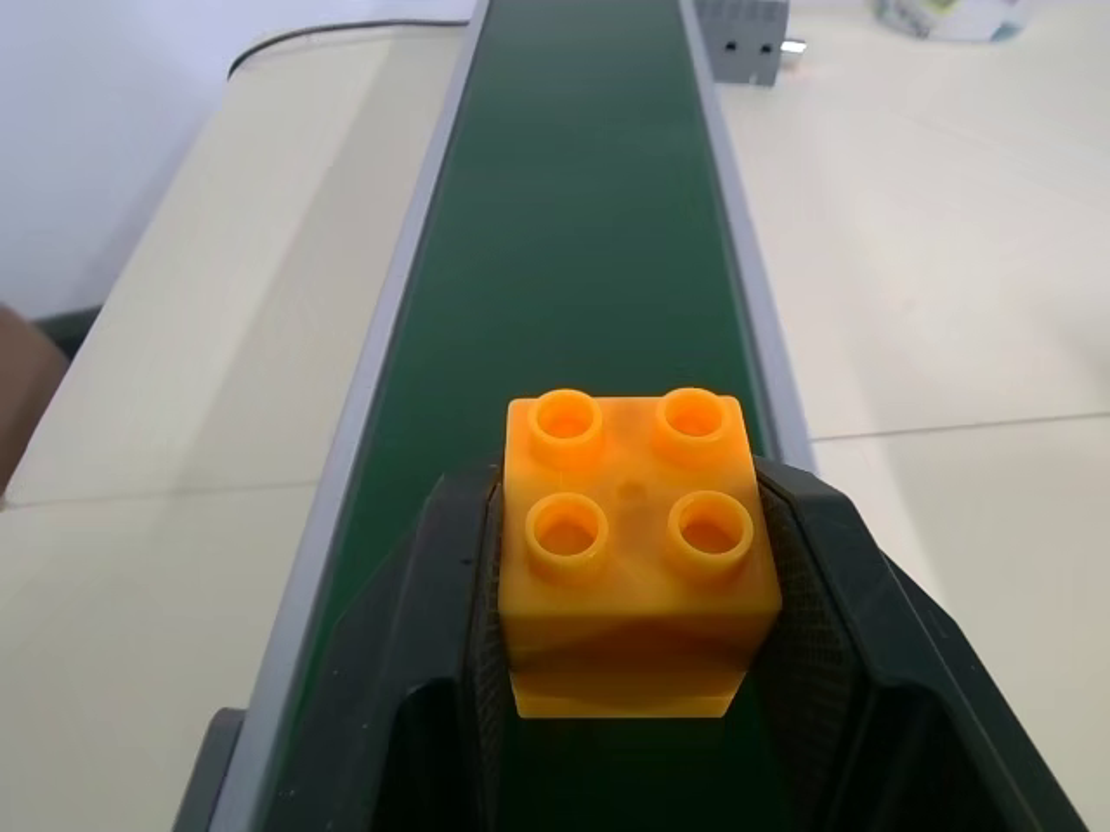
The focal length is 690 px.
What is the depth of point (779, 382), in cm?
13.6
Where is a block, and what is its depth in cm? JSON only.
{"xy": [642, 602], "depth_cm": 7.3}
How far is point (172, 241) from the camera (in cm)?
32.3
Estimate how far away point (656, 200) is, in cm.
17.8
